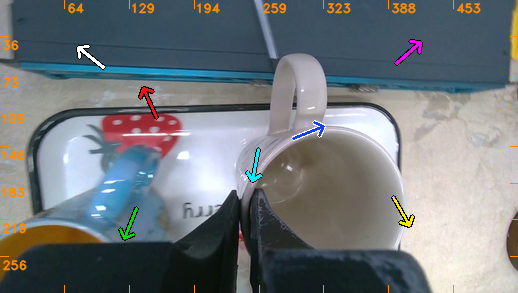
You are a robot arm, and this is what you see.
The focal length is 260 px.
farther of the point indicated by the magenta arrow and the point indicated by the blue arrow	point indicated by the magenta arrow
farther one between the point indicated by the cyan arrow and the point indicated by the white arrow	point indicated by the white arrow
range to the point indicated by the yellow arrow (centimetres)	30.9
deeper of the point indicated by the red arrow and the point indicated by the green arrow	point indicated by the red arrow
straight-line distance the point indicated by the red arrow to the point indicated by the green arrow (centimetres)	14.7
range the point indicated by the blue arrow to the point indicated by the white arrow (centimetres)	19.4
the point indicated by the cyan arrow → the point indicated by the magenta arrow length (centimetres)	22.6
